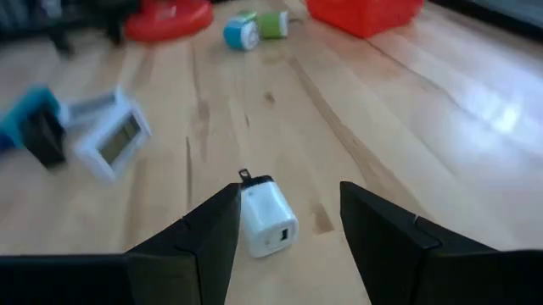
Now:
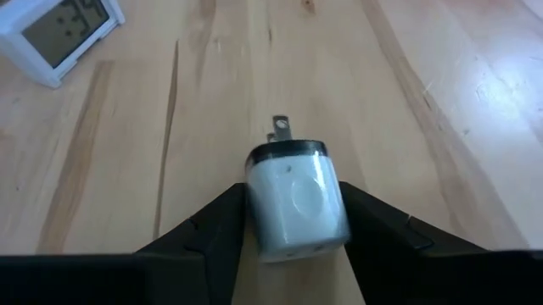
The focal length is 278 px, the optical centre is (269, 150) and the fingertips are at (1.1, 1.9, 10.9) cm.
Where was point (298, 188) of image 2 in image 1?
[257, 201]
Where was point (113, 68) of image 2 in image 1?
[147, 162]
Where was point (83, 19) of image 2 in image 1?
[128, 136]
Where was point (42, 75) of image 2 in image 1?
[107, 176]
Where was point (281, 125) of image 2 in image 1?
[244, 175]
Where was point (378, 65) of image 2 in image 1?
[320, 127]
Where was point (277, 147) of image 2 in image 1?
[244, 183]
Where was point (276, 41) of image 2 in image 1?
[252, 126]
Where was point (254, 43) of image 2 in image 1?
[238, 130]
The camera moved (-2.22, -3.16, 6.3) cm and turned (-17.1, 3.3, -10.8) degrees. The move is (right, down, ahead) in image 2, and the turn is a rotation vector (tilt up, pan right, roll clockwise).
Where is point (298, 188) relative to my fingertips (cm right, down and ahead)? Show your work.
Same point in image 1: (257, 201)
Lens distortion: small
Without the rotation = (257, 201) rotated by (17.1, -3.3, 10.8) degrees = (240, 113)
Disparity in y = 113 − 188 = -75 px
Pixels from centre = 113 − 150 = -37 px
Depth = (focal length × move down − pixels from centre × move ahead) ÷ disparity = (278 × (-3.16) − (-37) × 6.3) ÷ (-75) = (-878.48 − (-233.1)) ÷ (-75) = -645.38 ÷ (-75) = 8.6 cm
Right of the camera = (x − centre x) × depth ÷ focal length = (298 − 269) × 8.6 ÷ 278 = 0.9 cm
Down from the camera = (y − centre y) × depth ÷ focal length = (188 − 150) × 8.6 ÷ 278 = 1.2 cm
Offset = (right, down, depth) − fingertips = (0.9, 1.2, 8.6) − (1.1, 1.9, 10.9) = (-0.2, -0.7, -2.3) cm
Would closing now pinch that exact spot? maybe
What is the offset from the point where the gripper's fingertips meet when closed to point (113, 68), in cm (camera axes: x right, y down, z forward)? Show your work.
Same point in image 1: (147, 162)
Lens distortion: small, but the shift is too small to rely on once the turn is undone
Depth by eye ≈ 15.2 cm
Right of the camera ≈ -8.7 cm
Down from the camera ≈ -4.5 cm
Offset = (right, down, depth) − fingertips = (-8.7, -4.5, 15.2) − (1.1, 1.9, 10.9) = (-9.8, -6.4, 4.3) cm
Would closing now pinch that exact spot? no
